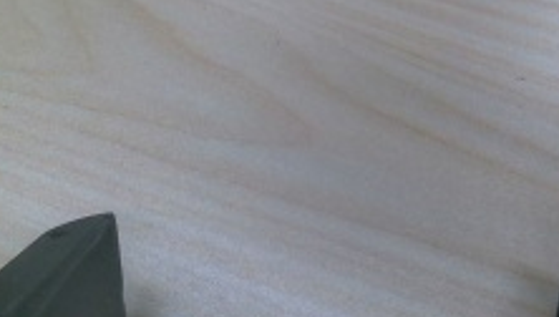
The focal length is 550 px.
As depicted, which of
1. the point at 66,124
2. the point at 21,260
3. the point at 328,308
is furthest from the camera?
the point at 66,124

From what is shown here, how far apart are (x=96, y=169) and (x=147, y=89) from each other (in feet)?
0.077

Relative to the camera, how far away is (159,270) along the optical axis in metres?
0.105

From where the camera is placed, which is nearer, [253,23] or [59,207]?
[59,207]

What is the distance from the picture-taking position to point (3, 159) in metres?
0.121

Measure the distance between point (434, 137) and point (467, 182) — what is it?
1.3 centimetres

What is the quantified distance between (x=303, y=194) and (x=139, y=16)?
6.7cm

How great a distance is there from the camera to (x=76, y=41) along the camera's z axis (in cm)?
14.0

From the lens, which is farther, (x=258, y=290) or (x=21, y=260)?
(x=258, y=290)

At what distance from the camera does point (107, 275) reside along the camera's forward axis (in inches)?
3.25

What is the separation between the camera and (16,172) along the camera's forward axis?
11.9 cm

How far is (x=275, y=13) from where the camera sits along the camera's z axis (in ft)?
0.467

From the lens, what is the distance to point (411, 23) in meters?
0.139

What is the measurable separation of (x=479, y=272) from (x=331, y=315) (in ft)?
0.098

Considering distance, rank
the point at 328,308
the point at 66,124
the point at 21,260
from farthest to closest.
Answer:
1. the point at 66,124
2. the point at 328,308
3. the point at 21,260

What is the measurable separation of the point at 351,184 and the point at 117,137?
0.173ft

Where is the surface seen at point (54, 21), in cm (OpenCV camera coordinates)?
(-5.7, -3.5, 14.4)

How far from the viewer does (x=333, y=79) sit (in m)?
0.130

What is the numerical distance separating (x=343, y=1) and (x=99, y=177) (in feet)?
0.247

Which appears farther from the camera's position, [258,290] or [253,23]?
[253,23]

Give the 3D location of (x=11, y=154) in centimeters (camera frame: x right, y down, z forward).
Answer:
(-5.9, -0.1, 12.1)

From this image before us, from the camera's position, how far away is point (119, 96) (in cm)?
12.9

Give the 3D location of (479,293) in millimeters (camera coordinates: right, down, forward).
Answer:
(38, 25, 100)
